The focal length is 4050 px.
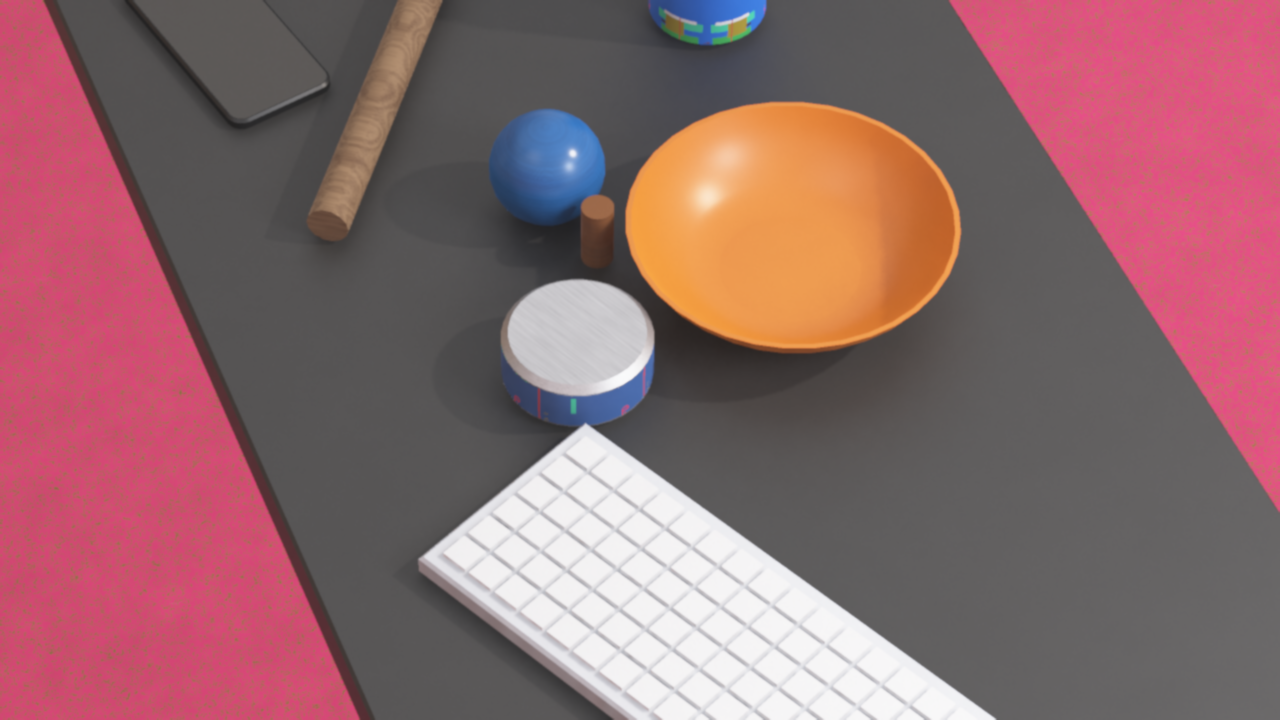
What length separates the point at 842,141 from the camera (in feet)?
7.699

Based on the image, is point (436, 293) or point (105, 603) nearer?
point (436, 293)

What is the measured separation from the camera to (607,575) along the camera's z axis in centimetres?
215.6

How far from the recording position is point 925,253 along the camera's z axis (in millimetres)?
2300

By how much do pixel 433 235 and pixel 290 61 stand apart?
0.523 feet

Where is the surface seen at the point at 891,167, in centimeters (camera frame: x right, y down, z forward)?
(14.5, -11.1, 233.5)

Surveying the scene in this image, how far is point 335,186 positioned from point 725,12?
10.42 inches

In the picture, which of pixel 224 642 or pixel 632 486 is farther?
pixel 224 642

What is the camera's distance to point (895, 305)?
228.2 cm

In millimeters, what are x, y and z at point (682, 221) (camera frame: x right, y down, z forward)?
(24, -79, 2325)

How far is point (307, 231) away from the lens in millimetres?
2335

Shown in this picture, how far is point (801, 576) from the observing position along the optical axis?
2.176m

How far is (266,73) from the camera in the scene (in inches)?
94.75

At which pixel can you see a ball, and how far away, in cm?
(546,166), 229.1 cm

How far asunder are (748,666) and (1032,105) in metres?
1.596

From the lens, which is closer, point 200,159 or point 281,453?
point 281,453

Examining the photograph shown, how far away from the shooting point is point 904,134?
2.392m

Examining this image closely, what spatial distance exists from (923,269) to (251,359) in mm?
382

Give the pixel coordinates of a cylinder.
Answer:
(597, 231)
